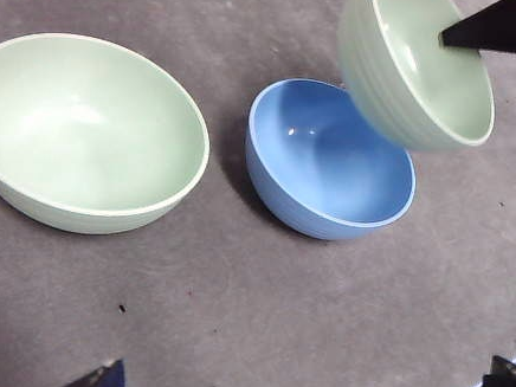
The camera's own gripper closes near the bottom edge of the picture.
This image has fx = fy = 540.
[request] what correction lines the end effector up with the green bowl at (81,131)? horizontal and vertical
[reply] Left by 15cm and up by 3cm
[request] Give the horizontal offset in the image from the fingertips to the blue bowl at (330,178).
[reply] Right by 2cm
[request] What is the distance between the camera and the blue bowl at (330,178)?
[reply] 45cm
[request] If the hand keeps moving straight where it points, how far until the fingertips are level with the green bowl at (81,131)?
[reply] 26cm
